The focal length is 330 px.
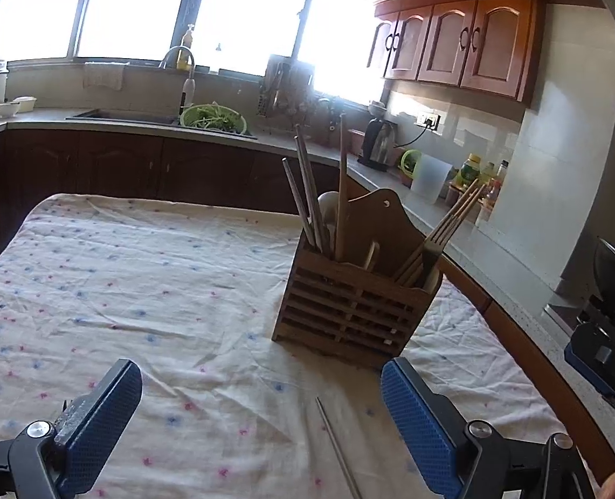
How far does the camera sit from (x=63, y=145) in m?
0.993

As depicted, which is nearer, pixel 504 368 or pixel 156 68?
pixel 504 368

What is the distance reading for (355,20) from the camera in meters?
1.747

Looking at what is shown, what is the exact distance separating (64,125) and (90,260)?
0.992 metres

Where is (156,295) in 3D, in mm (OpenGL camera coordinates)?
(-178, -53, -362)

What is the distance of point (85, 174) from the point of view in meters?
1.079

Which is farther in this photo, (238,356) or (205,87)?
(205,87)

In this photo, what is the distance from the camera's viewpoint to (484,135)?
1279 millimetres

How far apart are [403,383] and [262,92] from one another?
1.640 m

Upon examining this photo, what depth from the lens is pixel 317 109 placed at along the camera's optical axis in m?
1.626

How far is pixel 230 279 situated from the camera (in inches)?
17.27

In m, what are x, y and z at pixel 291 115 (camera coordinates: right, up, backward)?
(-0.066, 0.685, -1.604)

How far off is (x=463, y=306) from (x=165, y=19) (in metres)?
1.999

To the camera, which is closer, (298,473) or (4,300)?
(298,473)

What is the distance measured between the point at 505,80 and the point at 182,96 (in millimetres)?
1470

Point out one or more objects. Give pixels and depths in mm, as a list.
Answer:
- green colander [212,118]: 1395 mm
- kettle [379,143]: 1443 mm
- slatted wooden utensil holder [344,305]: 332 mm

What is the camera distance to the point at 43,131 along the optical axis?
36.70 inches

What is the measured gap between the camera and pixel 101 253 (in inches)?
15.71
